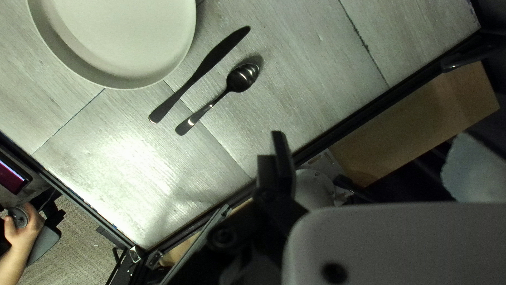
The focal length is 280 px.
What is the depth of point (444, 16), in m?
0.46
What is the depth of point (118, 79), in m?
0.49
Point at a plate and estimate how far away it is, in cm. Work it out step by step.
Pixel: (118, 39)
Edges: (46, 44), (190, 44)
Size in the image = 190 - 46 = 144 px
Actual size ≈ 22.7 cm
Depth = focal length * actual size / size in the image = 280 * 22.7 / 144 = 44.1 cm
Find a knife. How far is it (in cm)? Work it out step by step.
Pixel: (229, 43)
Edges: (150, 121), (245, 26)
Size in the image = sqrt((245 - 150)^2 + (121 - 26)^2) = 134 px
Actual size ≈ 23.8 cm
Depth = focal length * actual size / size in the image = 280 * 23.8 / 134 = 49.7 cm
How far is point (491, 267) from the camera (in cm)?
6.7
